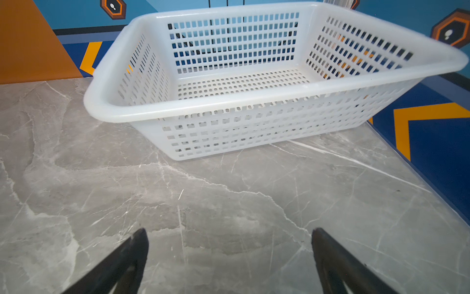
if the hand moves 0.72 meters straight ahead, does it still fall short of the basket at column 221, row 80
nope
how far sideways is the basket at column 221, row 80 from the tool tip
Estimate: 1.3 centimeters left.
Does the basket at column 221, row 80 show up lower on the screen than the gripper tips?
Nope.
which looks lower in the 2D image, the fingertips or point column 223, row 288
Point column 223, row 288 is lower in the 2D image.
